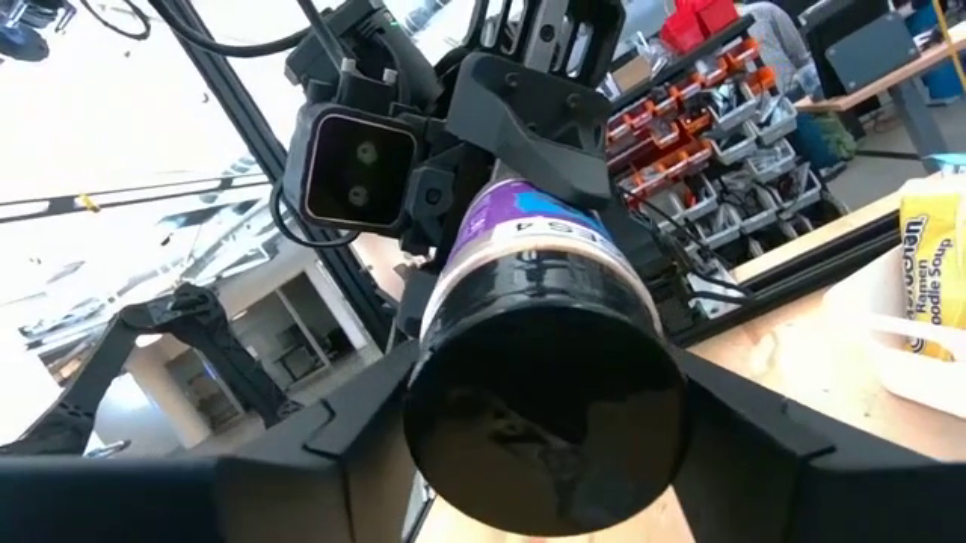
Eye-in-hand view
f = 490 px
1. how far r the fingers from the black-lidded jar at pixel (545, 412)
Approximately 3.2 centimetres
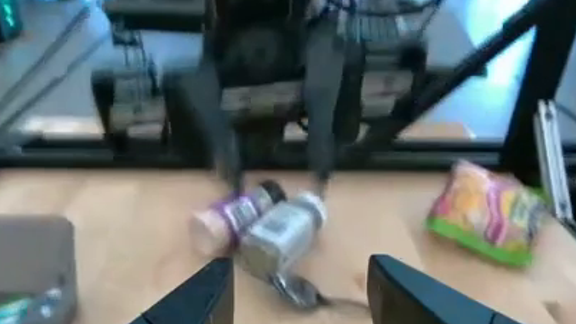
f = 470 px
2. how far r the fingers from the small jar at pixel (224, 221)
Approximately 36.0 centimetres
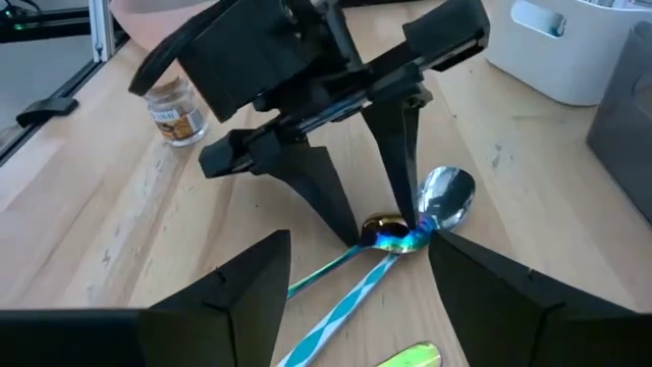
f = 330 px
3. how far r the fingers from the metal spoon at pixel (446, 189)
Approximately 11.9 centimetres
